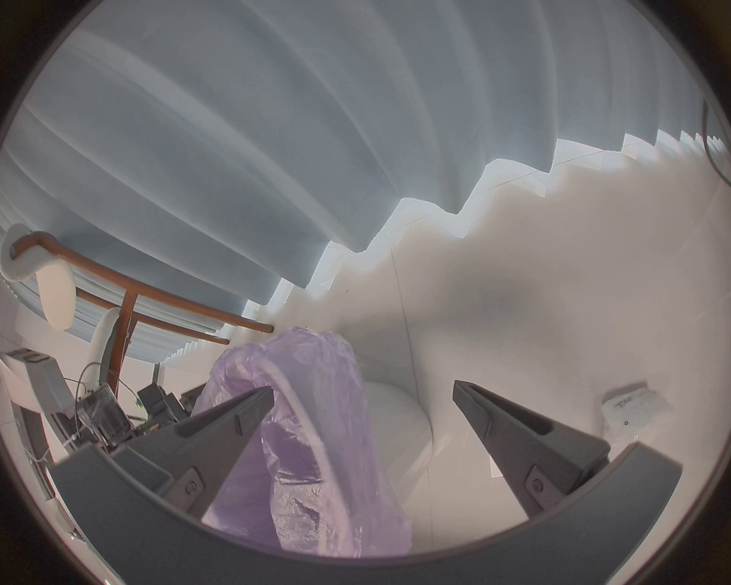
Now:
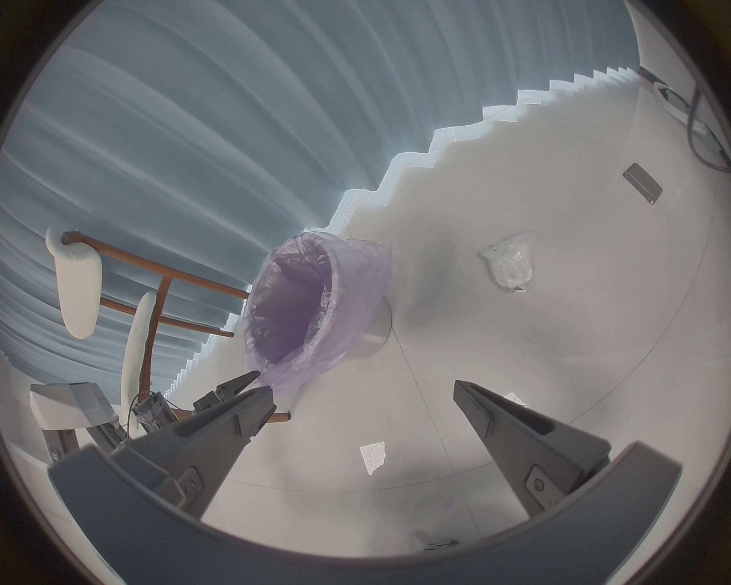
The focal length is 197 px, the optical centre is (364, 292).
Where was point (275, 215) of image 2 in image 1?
[287, 220]
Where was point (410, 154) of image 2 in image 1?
[516, 166]
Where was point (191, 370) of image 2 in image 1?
[190, 352]
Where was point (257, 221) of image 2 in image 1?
[256, 227]
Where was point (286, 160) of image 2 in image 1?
[306, 134]
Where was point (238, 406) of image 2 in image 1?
on the gripper
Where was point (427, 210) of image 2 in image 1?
[538, 281]
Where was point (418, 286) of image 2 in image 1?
hidden
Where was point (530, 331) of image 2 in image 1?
out of view
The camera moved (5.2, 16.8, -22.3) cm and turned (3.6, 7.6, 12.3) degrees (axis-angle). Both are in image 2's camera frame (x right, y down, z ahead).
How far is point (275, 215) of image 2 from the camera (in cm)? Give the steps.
In image 1: (287, 220)
Lens distortion: too large to triangulate
Estimated depth ≈ 59.4 cm
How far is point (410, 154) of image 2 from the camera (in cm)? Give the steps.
In image 1: (516, 166)
Lens distortion: too large to triangulate
Estimated depth ≈ 56.7 cm
